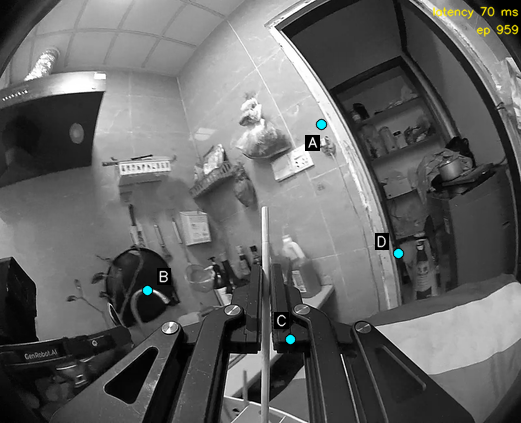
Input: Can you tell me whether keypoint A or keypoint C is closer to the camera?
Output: keypoint C
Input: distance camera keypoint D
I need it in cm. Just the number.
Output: 157
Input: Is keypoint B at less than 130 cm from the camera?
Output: yes
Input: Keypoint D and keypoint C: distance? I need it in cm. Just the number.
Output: 200
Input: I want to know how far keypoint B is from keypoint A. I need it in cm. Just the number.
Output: 83
